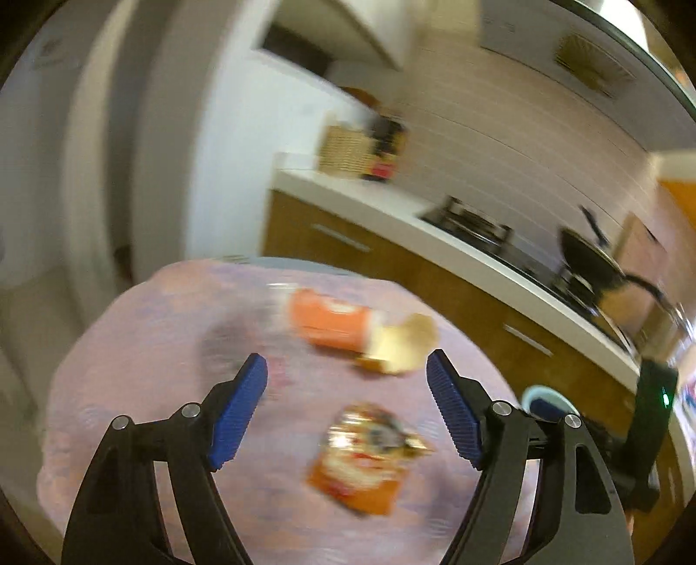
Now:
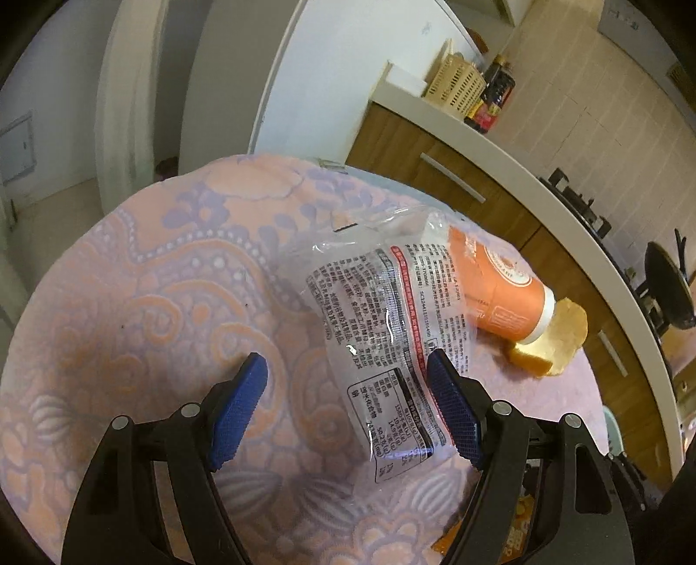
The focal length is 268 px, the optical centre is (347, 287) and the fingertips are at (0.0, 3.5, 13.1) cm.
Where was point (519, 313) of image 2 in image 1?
[349, 330]
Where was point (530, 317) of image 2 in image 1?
[356, 330]
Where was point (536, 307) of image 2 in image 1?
[358, 323]
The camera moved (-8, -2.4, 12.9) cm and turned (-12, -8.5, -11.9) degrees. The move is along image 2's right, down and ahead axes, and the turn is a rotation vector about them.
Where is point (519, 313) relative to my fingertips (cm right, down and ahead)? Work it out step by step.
Same point in image 1: (349, 330)
Lens distortion: too large to triangulate
Depth ≈ 15.9 cm
Right of the camera ≈ 12.0 cm
Down from the camera ≈ 1.8 cm
Offset = (right, down, depth) - fingertips = (12.0, 1.8, 15.9) - (0.0, 3.5, 13.1) = (12.0, -1.7, 2.8) cm
Between the fingers? no
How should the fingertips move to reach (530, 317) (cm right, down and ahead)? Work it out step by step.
Same point in image 1: (356, 330)
Lens distortion: too large to triangulate
Depth ≈ 15.9 cm
Right of the camera ≈ 13.0 cm
Down from the camera ≈ 2.1 cm
Offset = (right, down, depth) - fingertips = (13.0, 2.1, 15.9) - (0.0, 3.5, 13.1) = (13.0, -1.4, 2.8) cm
Between the fingers? no
